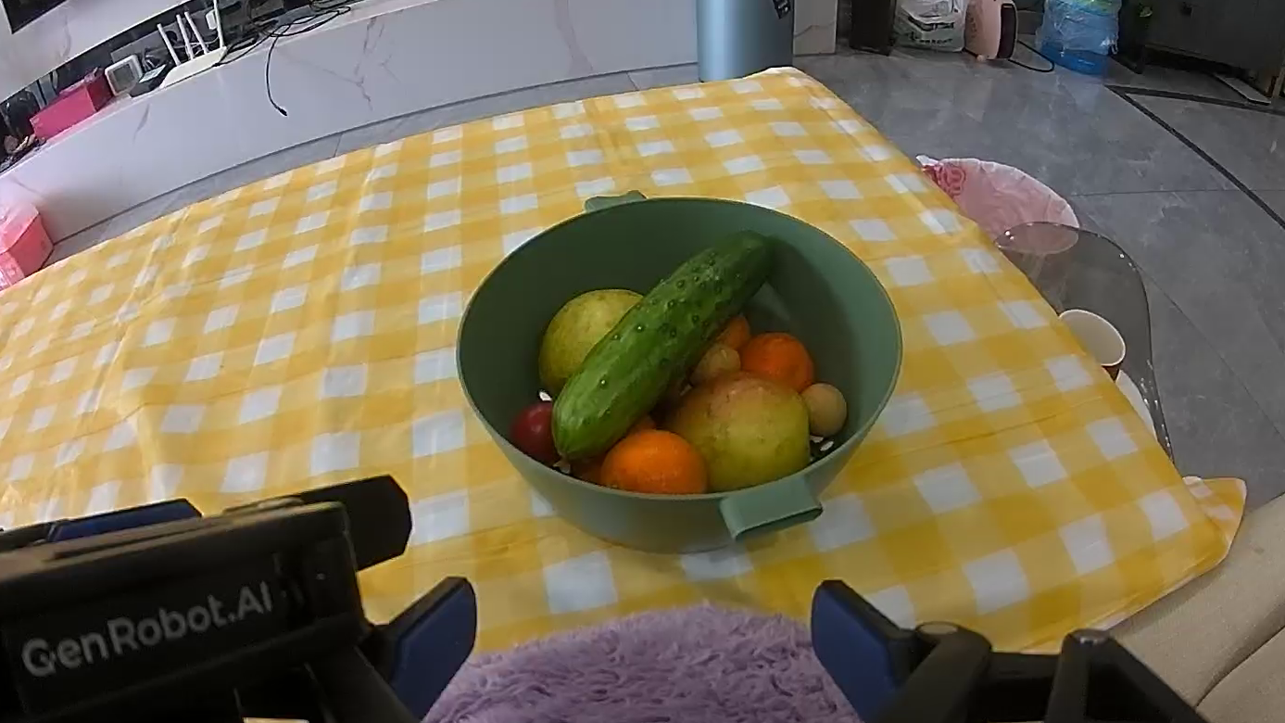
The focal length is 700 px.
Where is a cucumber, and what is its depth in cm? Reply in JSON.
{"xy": [657, 349], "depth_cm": 28.5}
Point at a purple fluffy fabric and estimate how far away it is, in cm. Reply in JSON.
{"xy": [648, 683], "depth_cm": 18.4}
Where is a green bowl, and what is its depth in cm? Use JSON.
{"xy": [851, 285], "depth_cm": 34.6}
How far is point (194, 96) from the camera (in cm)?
140.6
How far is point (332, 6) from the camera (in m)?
1.553
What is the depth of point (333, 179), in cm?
59.9
